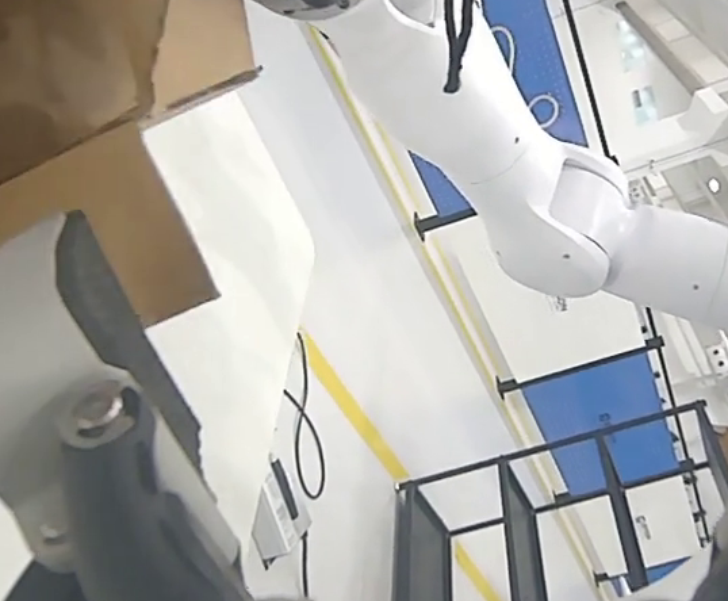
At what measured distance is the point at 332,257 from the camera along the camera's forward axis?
2.484 metres

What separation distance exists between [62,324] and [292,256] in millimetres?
605

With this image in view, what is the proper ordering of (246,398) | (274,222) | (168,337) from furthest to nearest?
(274,222) > (246,398) > (168,337)

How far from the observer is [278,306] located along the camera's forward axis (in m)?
0.631

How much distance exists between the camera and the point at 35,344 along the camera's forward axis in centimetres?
8.8

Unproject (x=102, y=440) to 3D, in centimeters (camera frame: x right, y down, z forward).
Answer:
(-2.8, 1.5, 7.8)

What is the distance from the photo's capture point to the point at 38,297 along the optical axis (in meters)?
0.092

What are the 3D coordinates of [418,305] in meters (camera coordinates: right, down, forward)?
(0.276, 0.024, 3.298)

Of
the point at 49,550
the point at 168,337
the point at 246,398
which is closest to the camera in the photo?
the point at 49,550

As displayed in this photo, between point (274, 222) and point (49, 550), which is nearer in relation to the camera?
point (49, 550)

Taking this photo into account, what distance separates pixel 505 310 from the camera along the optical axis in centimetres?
387.1

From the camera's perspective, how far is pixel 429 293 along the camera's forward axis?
3.540m

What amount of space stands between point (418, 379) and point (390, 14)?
2.691m

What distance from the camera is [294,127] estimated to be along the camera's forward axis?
2.483 meters

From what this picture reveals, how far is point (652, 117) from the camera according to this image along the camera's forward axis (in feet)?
17.633

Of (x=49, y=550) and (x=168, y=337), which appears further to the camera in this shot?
(x=168, y=337)

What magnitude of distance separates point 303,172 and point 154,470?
7.938 feet

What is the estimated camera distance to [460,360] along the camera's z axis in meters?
3.721

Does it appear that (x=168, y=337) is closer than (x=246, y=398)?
Yes

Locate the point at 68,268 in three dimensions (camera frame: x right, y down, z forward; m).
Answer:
(-0.042, -0.005, 0.099)

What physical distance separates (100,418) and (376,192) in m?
3.197

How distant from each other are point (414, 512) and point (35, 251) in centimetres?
234.4

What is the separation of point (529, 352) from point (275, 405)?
360.3cm
